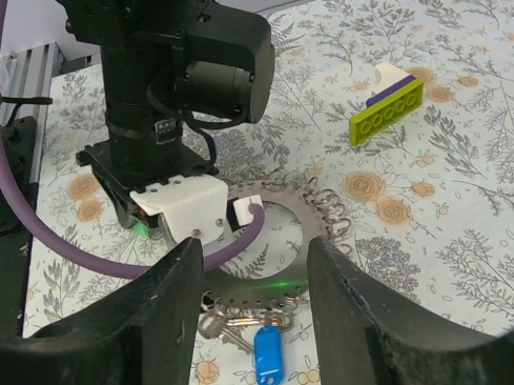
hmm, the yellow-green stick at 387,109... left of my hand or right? right
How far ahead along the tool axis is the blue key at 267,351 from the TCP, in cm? About 4.2 centimeters, forward only.
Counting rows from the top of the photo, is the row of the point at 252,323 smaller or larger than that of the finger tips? The row number is larger for the point at 252,323.
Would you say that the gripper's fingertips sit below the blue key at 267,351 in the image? No.
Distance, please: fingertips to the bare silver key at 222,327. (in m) The fingertips are 0.240 meters from the bare silver key at 222,327.
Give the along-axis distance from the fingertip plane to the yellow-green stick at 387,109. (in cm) 28.5 centimeters along the approach axis.
